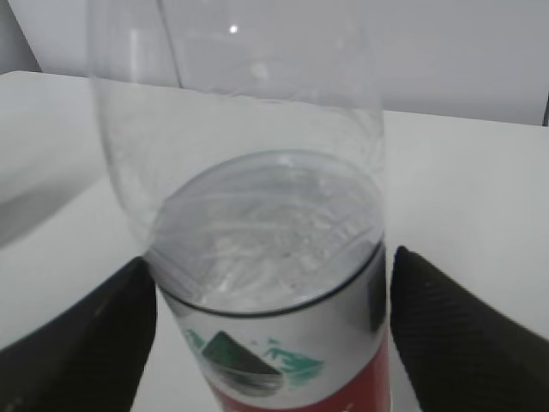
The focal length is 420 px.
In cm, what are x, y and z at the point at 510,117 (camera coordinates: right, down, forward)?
(19.9, -6.2, 36.1)

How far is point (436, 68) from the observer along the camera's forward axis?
36.9 cm

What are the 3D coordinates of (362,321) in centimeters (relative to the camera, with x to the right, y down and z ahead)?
(2.1, 3.2, 10.5)

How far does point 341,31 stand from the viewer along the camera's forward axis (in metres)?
0.393

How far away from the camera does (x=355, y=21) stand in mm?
381

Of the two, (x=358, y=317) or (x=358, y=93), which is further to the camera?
(x=358, y=93)

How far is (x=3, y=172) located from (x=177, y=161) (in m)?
0.206

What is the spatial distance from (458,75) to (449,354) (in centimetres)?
33.0

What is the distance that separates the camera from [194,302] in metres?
0.096

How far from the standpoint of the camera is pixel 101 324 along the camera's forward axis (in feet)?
0.273

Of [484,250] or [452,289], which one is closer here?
[452,289]

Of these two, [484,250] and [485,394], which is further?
[484,250]

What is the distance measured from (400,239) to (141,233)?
190 mm

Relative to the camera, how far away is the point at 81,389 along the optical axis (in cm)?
7.4

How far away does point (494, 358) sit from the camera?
0.073 meters

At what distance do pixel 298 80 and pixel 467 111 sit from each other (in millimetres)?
160

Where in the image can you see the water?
(267, 233)

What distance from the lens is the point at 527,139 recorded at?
0.327m
